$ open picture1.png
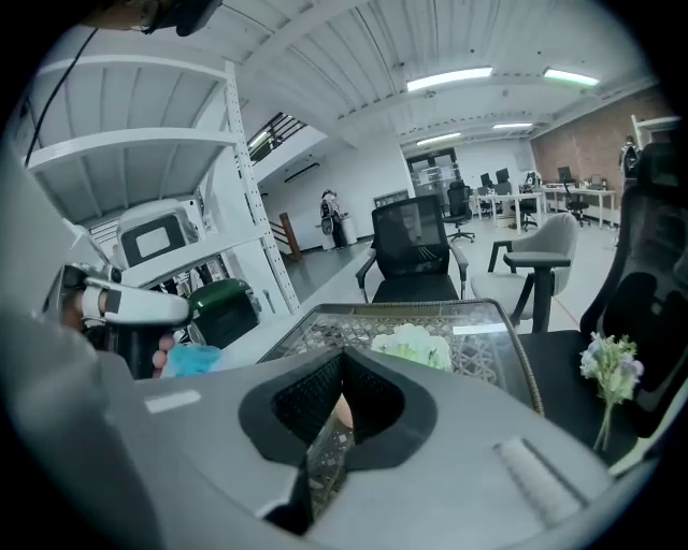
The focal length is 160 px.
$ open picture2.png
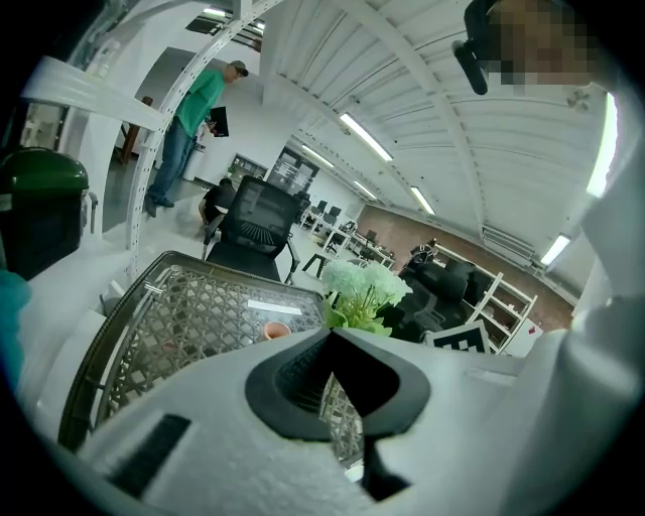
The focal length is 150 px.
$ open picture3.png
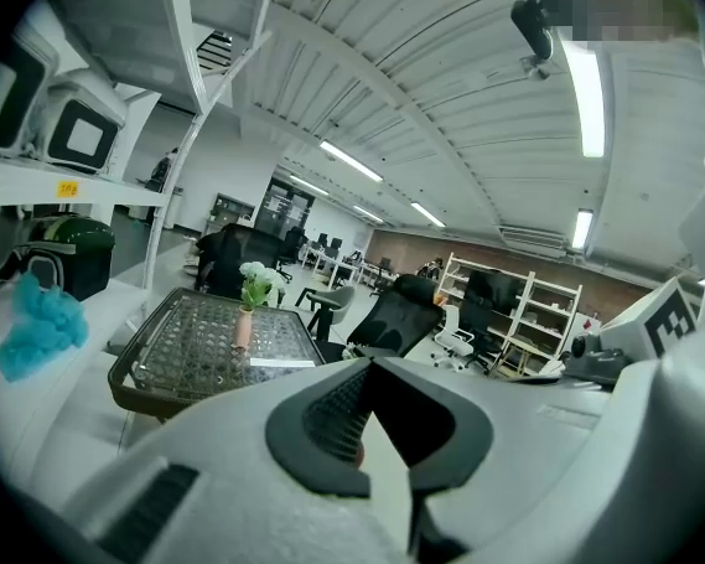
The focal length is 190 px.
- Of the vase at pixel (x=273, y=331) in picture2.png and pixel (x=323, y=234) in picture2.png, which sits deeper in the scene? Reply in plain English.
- That's pixel (x=323, y=234) in picture2.png.
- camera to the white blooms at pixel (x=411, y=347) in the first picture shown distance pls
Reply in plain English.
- The camera is 20.6 cm from the white blooms at pixel (x=411, y=347) in the first picture shown.
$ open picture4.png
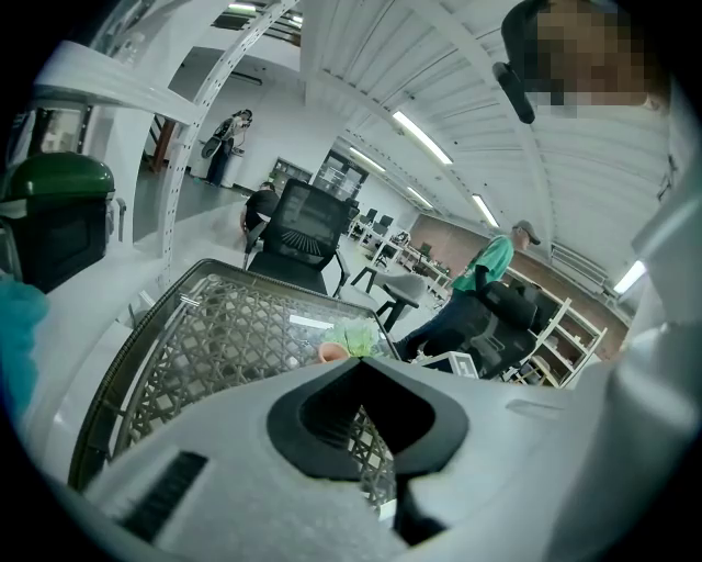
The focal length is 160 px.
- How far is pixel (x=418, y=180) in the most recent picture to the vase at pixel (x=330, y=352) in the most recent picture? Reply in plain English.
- About 549.4 cm.
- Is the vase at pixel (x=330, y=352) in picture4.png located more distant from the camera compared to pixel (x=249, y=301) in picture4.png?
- no
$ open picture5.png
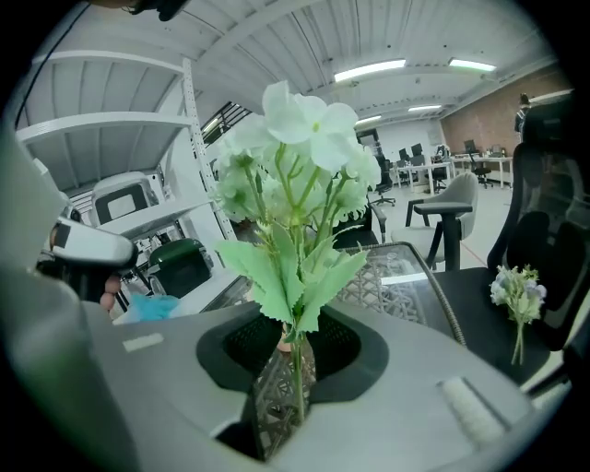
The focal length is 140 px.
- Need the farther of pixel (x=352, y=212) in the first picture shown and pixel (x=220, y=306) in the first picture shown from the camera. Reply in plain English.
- Farther: pixel (x=352, y=212) in the first picture shown
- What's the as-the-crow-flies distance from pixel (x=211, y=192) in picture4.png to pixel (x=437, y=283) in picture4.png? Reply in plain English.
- About 561.5 cm apart.
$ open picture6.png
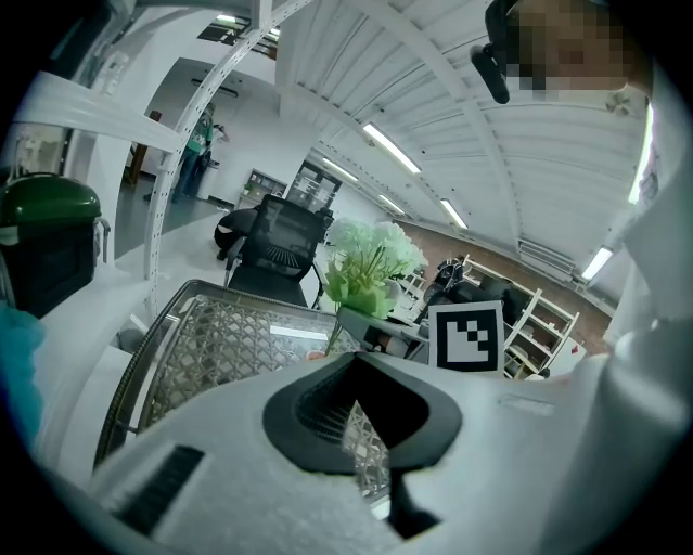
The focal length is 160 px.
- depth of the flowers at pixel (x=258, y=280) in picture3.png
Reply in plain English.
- Roughly 56.4 cm from the viewpoint.
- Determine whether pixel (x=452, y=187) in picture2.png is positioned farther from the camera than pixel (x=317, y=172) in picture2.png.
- no
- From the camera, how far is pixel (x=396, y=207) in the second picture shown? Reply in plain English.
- It's roughly 475.8 cm from the lens.
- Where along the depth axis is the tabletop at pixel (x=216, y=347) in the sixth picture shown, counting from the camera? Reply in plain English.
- Close to 29.1 cm.
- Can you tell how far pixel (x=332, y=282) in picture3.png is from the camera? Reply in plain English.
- Around 422.4 cm.
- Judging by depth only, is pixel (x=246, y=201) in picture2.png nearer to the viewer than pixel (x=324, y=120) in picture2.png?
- yes
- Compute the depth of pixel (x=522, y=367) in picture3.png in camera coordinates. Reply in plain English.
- Pixel (x=522, y=367) in picture3.png sits about 196.1 cm away.
